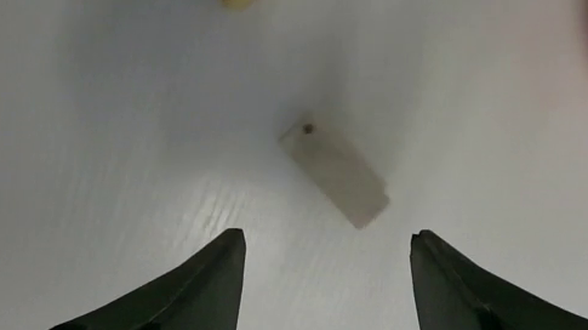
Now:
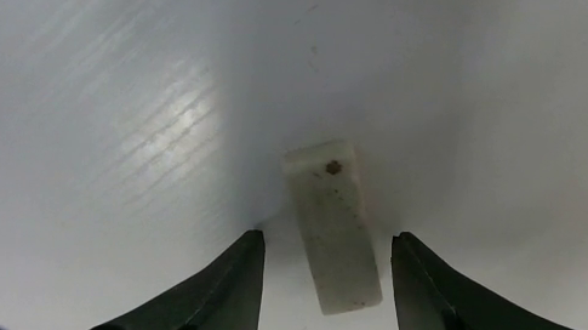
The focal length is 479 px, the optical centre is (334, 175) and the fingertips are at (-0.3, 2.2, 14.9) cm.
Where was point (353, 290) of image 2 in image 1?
[369, 201]
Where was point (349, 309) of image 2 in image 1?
[371, 217]
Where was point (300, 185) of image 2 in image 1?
[294, 151]
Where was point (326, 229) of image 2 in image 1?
[328, 169]
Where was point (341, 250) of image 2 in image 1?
[346, 178]
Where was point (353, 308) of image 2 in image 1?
[374, 214]
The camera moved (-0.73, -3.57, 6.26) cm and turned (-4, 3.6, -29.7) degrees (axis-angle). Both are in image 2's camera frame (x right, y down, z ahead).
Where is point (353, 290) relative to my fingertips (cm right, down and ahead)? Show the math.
Match in image 1: (369, 201)
Lens distortion: small
Without the rotation = (369, 201) rotated by (4, -3.6, 29.7) degrees = (331, 175)
Parallax in y = 175 - 290 = -115 px
Pixels from centre = 175 - 175 = 0 px
Depth = (focal length * move down - pixels from centre * move ahead) / parallax = (479 * (-3.57) - 0 * 6.26) / (-115) = (-1710.03 - 0) / (-115) = -1710.03 / (-115) = 14.9 cm
Right of the camera = (x - centre x) * depth / focal length = (353 - 334) * 14.9 / 479 = 0.6 cm
Down from the camera = (y - centre y) * depth / focal length = (290 - 175) * 14.9 / 479 = 3.6 cm
Offset = (right, down, depth) - fingertips = (0.6, 3.6, 14.9) - (-0.3, 2.2, 14.9) = (0.9, 1.4, 0.0) cm
If I closed now, would that point be between the fingertips? yes
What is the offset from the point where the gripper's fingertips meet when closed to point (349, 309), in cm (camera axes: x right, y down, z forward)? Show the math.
Match in image 1: (371, 217)
Lens distortion: small
Without the rotation = (371, 217) rotated by (4, -3.6, 29.7) degrees = (325, 190)
Parallax in y = 190 - 309 = -119 px
Pixels from centre = 190 - 175 = 15 px
Depth = (focal length * move down - pixels from centre * move ahead) / parallax = (479 * (-3.57) - 15 * 6.26) / (-119) = (-1710.03 - 93.9) / (-119) = -1803.93 / (-119) = 15.2 cm
Right of the camera = (x - centre x) * depth / focal length = (349 - 334) * 15.2 / 479 = 0.5 cm
Down from the camera = (y - centre y) * depth / focal length = (309 - 175) * 15.2 / 479 = 4.3 cm
Offset = (right, down, depth) - fingertips = (0.5, 4.3, 15.2) - (-0.3, 2.2, 14.9) = (0.8, 2.1, 0.3) cm
If I closed now, would that point be between the fingertips? maybe
